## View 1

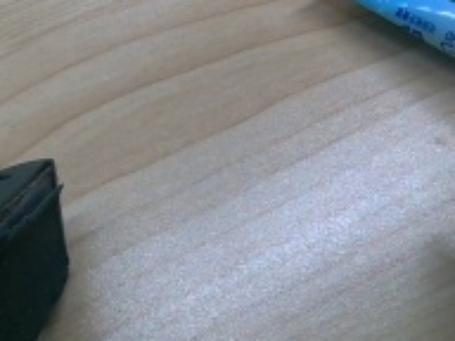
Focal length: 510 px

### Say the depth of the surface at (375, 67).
4.9 inches

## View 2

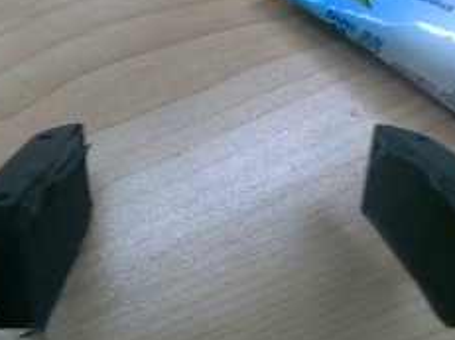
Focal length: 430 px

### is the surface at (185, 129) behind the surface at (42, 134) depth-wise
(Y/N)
Y

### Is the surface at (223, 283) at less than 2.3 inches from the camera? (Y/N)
N

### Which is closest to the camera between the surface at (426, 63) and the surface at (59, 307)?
The surface at (59, 307)

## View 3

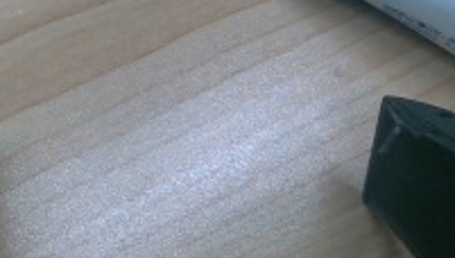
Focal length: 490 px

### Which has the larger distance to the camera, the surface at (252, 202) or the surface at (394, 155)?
The surface at (252, 202)

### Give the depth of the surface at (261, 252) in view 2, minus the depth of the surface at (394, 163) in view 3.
1.5 inches

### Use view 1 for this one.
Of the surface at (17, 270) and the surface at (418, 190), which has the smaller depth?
The surface at (17, 270)

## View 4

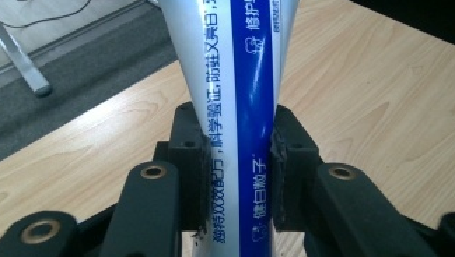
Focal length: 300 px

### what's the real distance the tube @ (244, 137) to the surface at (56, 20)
68.3 inches

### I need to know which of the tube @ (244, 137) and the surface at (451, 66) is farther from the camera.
The surface at (451, 66)

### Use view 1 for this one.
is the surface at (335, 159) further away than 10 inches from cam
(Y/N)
N

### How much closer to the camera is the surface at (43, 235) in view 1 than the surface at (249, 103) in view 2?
1.6 inches

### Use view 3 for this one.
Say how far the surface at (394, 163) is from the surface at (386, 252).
1.6 inches

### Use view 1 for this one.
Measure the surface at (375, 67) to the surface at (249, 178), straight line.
1.7 inches

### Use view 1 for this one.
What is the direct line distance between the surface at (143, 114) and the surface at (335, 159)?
1.7 inches

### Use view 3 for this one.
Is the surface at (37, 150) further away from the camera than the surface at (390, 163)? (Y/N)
Y

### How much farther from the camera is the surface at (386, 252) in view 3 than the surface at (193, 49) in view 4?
0.8 inches

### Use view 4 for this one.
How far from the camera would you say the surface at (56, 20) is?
58.3 inches

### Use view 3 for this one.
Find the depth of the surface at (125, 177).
4.0 inches

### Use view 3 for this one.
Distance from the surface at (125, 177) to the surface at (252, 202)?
1.1 inches

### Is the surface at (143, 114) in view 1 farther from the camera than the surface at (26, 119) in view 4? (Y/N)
N

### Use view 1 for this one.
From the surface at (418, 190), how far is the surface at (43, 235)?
3.0 inches

